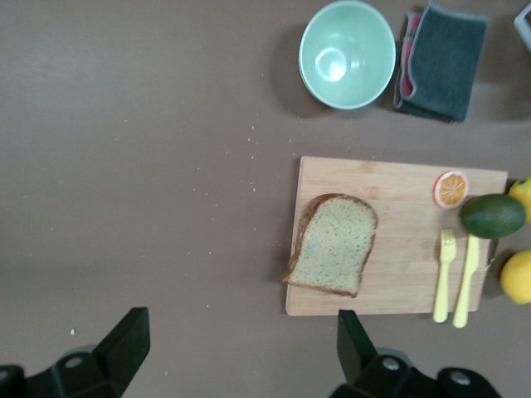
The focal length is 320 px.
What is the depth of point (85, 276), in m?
0.434
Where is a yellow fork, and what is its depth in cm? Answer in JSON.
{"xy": [445, 274], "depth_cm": 50.2}
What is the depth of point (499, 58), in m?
0.465
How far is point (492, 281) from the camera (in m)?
0.544
